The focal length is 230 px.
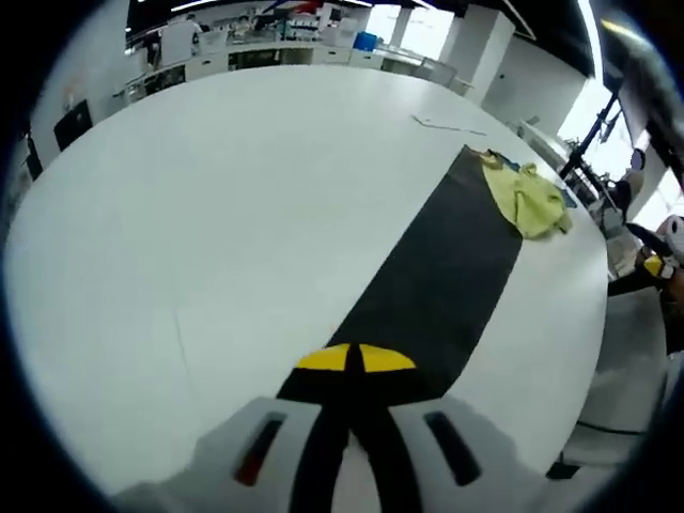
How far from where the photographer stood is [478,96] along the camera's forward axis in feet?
10.519

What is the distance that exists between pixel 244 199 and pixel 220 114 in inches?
10.19

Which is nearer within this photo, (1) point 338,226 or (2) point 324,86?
(1) point 338,226

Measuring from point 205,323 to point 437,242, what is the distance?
214 millimetres

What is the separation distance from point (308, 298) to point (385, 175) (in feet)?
0.582

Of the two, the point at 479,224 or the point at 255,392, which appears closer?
the point at 255,392

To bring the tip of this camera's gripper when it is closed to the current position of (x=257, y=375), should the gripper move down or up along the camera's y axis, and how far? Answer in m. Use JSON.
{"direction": "down", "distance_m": 0.029}

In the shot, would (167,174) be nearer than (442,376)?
No

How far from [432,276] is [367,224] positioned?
0.076 m

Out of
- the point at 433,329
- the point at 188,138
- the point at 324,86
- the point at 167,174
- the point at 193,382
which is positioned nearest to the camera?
the point at 193,382

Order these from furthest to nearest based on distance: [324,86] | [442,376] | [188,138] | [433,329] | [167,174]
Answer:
1. [324,86]
2. [188,138]
3. [167,174]
4. [433,329]
5. [442,376]

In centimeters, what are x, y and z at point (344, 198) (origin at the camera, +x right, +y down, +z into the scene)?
(-0.7, -5.4, 22.4)

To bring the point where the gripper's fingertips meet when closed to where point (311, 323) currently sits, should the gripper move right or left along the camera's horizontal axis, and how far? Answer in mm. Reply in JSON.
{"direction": "left", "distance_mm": 25}

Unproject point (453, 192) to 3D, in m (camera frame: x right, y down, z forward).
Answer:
(0.134, -0.078, 0.269)

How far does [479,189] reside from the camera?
0.293m

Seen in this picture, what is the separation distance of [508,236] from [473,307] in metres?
0.136

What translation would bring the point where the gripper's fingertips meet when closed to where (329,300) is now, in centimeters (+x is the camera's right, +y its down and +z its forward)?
(-1.4, -1.5, 3.6)

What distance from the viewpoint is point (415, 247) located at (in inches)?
7.97

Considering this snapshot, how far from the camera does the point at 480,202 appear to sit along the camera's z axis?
0.896 ft

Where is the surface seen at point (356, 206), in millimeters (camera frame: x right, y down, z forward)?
(4, -45, 219)

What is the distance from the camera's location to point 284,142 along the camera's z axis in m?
0.267

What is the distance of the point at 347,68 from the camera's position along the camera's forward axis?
2.206 ft

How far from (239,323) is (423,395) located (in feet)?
0.414

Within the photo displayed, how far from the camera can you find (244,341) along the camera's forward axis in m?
0.131

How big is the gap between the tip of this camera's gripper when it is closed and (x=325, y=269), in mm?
65

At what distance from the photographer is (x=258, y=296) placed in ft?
0.496

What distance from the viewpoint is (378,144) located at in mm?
305
